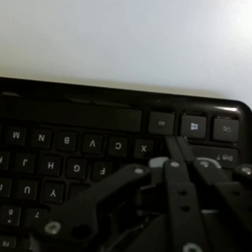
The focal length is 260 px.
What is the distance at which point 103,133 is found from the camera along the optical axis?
19.1cm

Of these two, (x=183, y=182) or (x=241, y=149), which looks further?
(x=241, y=149)

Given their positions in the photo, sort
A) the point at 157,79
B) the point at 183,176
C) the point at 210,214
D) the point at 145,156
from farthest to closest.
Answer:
the point at 157,79
the point at 145,156
the point at 183,176
the point at 210,214

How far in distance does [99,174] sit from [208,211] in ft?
0.330

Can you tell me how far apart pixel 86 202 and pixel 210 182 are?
53 millimetres

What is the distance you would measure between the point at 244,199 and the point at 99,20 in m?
0.177

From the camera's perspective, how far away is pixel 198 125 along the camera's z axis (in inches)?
7.38

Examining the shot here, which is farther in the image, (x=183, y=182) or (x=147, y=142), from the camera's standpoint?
(x=147, y=142)

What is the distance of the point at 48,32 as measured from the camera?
8.37 inches

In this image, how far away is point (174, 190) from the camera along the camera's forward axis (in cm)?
9.9

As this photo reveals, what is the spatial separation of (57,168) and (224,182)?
4.77 inches

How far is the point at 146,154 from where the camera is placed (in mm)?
186

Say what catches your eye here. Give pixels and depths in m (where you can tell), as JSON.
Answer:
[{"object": "Shift key", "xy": [216, 156]}, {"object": "Ctrl key", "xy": [225, 129], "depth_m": 0.187}]

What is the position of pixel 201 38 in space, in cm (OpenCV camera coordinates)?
(6.1, -7.1, 20.9)

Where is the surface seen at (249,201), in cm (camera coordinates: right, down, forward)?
(4.5, 2.7, 9.3)

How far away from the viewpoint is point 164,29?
0.690 feet

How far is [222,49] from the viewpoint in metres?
0.208

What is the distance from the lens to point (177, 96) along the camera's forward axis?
0.194 metres
